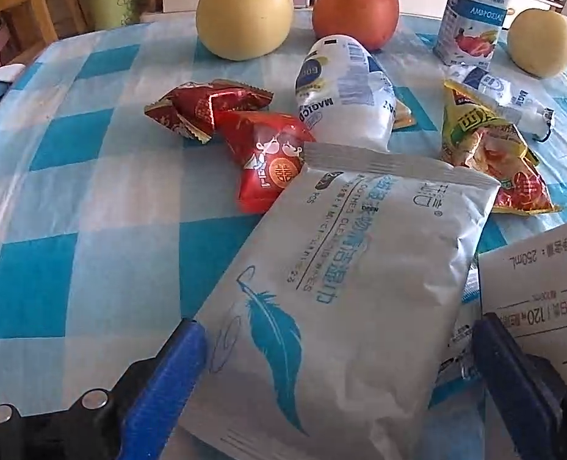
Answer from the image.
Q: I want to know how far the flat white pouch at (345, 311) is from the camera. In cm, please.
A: 11.4 centimetres
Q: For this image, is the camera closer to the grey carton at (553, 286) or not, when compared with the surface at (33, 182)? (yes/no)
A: yes
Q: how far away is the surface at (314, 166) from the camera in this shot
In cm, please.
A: 17.7 centimetres
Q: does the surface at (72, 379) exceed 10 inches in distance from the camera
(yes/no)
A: no
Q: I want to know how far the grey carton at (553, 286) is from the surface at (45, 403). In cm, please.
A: 19.5 centimetres
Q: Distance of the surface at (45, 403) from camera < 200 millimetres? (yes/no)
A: yes
